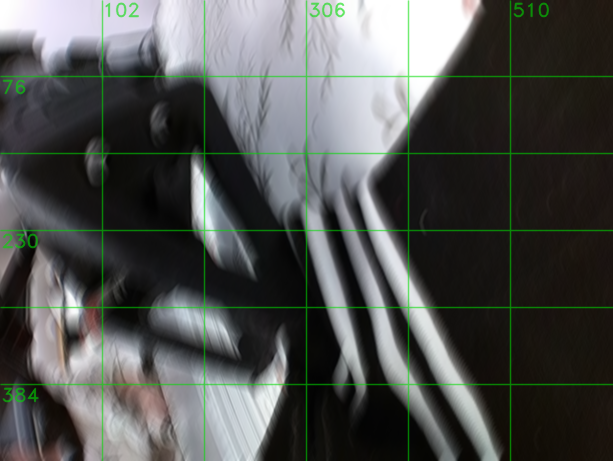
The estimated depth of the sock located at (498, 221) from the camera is 53 millimetres.
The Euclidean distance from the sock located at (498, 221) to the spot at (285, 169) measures 75 millimetres.
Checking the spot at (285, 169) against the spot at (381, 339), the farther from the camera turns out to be the spot at (285, 169).
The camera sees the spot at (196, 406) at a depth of 280 millimetres.
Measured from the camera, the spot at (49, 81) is 111 millimetres away.
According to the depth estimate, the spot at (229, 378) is 182 millimetres from the camera.
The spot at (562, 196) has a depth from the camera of 42 millimetres.
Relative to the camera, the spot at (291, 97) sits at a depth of 106 millimetres.
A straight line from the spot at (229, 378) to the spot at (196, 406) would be 145 millimetres long.
